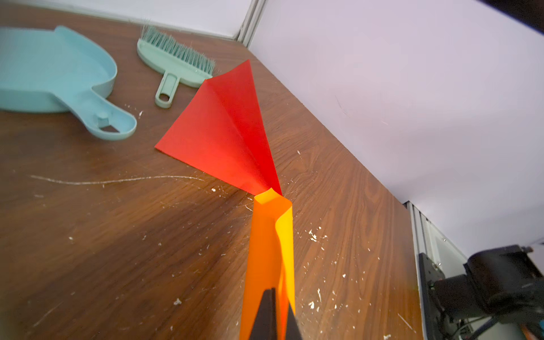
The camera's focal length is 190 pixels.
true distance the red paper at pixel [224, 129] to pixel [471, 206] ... 681 millimeters
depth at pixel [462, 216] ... 547 millimeters
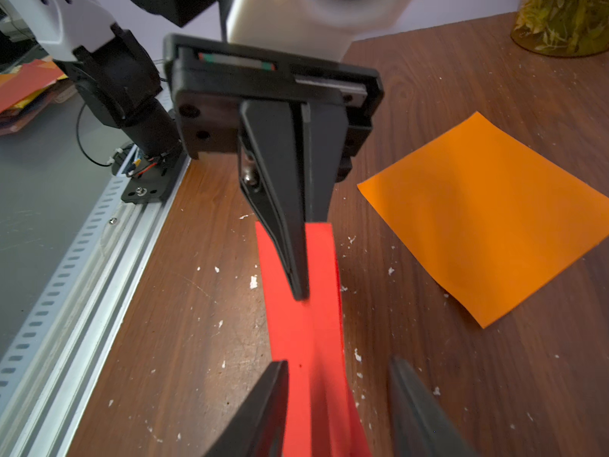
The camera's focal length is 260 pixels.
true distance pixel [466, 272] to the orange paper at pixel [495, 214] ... 73 millimeters
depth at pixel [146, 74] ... 353 millimeters
